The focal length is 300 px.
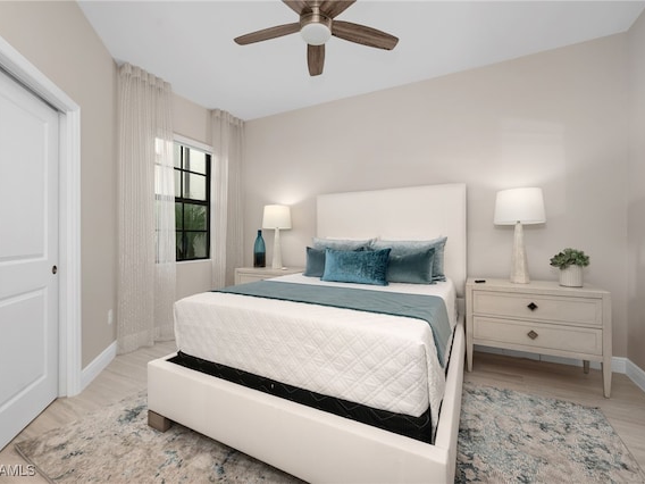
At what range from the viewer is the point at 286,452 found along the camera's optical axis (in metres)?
1.28

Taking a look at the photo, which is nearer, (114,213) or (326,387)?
(326,387)

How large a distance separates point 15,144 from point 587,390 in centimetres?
403

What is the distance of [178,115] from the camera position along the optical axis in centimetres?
345

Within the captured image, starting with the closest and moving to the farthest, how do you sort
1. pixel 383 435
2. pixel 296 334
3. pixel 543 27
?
pixel 383 435, pixel 296 334, pixel 543 27

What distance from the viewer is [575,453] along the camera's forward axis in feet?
5.01

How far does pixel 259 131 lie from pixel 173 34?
180cm

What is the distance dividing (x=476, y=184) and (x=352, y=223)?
130cm

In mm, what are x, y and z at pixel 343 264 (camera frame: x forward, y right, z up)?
(2564, 180, -191)

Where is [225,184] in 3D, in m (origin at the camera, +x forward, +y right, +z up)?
(3.90, -1.27, 0.75)

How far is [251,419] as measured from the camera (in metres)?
1.36

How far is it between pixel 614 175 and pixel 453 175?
121 centimetres

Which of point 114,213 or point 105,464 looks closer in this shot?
point 105,464

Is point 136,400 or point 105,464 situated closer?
point 105,464

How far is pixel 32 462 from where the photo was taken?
1451 mm

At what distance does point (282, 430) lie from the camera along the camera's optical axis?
1.29 metres

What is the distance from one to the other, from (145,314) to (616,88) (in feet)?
15.1

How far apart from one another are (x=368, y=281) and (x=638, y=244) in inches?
80.6

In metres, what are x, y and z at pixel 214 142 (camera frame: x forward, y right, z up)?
(3.83, -1.39, 1.27)

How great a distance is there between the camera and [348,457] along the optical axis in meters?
1.15

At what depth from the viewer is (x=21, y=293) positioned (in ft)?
5.63

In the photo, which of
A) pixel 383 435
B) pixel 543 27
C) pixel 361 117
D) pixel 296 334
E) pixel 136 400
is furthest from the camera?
pixel 361 117

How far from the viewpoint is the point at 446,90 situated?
3.06 meters
